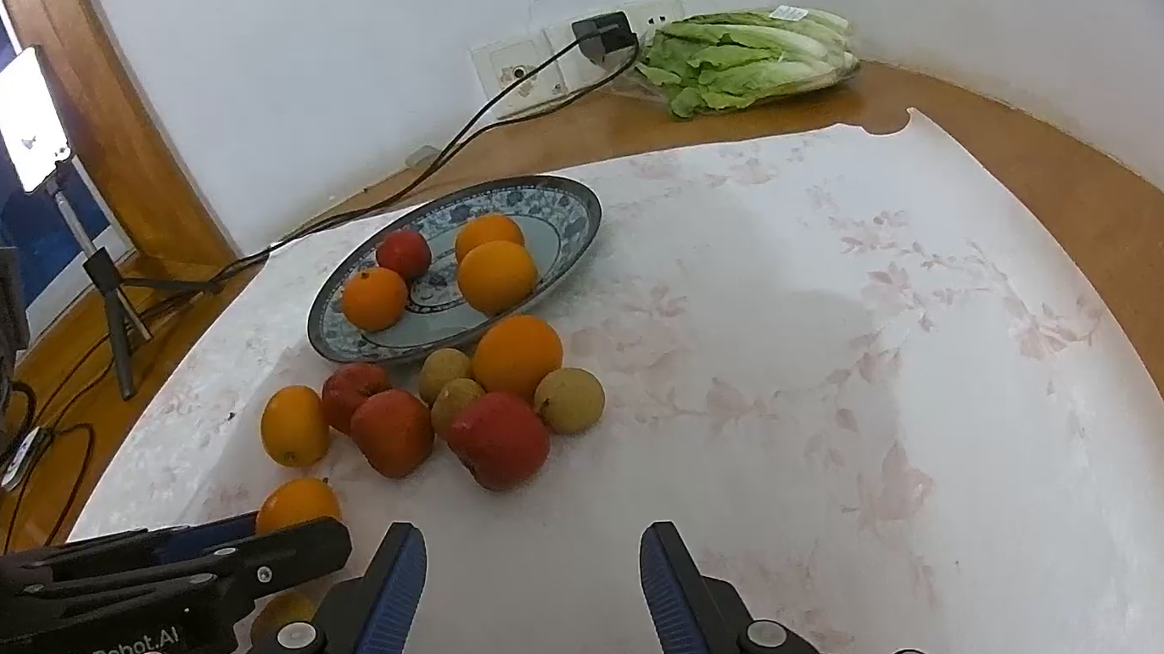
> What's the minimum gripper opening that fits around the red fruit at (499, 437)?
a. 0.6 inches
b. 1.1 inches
b
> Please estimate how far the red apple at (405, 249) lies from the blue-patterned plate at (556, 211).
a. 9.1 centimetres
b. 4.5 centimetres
a
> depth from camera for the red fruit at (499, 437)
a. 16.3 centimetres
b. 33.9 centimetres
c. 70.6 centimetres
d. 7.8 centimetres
a
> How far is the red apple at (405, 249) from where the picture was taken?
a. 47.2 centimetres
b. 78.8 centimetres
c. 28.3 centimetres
c
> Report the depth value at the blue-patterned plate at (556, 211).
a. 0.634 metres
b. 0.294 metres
b
